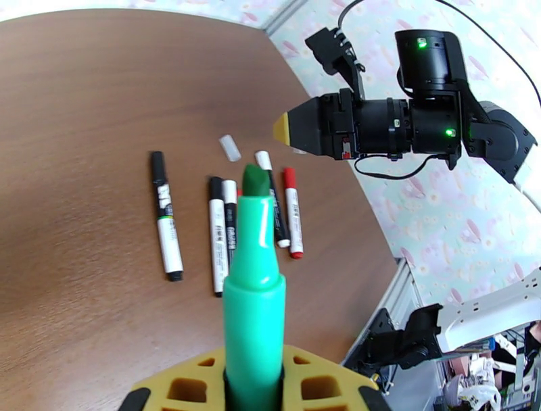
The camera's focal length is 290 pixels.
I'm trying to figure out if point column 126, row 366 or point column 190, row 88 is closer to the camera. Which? Point column 126, row 366.
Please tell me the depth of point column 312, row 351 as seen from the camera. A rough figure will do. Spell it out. Thirty-five centimetres.
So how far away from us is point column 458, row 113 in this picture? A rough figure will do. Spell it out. Twenty centimetres.
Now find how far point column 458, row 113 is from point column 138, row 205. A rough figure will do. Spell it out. Thirty-four centimetres.
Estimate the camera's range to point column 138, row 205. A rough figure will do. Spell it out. Twenty-eight centimetres.
